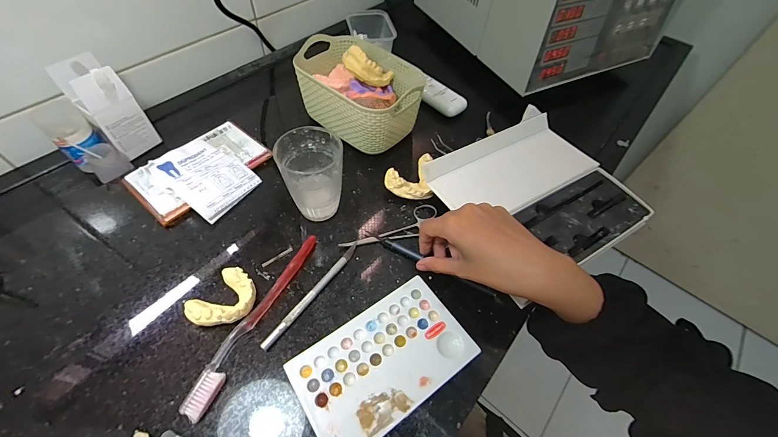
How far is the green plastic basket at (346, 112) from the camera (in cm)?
46.6
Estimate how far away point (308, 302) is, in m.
0.336
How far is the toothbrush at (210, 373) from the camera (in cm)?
32.1
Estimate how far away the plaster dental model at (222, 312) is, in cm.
32.4
